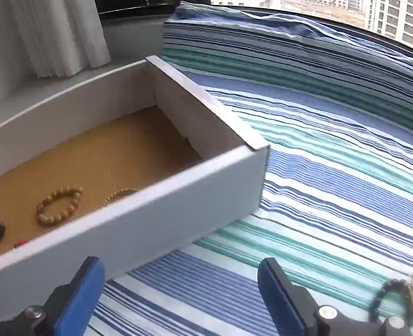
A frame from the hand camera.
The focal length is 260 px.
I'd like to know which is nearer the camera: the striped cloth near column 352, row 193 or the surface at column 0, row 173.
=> The striped cloth near column 352, row 193.
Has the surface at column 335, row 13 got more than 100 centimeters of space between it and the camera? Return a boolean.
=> False
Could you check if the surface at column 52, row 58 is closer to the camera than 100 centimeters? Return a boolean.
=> True
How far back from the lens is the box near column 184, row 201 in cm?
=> 22.9 centimeters.
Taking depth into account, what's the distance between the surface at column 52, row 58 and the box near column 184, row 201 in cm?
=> 74.5 centimeters.
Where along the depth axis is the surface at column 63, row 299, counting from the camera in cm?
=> 7.3 centimeters.
